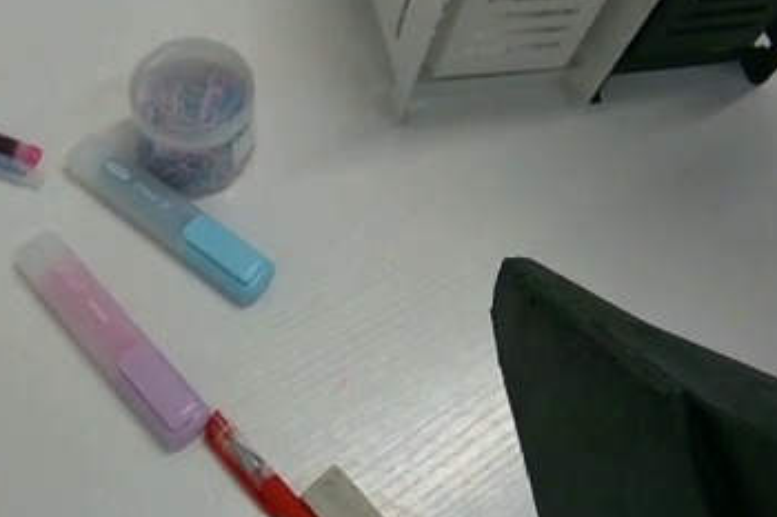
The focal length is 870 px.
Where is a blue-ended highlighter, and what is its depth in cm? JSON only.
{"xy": [220, 258], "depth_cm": 40.1}
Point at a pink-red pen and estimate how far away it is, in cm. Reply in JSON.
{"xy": [240, 458], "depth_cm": 36.6}
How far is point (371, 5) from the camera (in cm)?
50.2
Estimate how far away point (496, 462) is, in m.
0.375
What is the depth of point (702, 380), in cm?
9.0
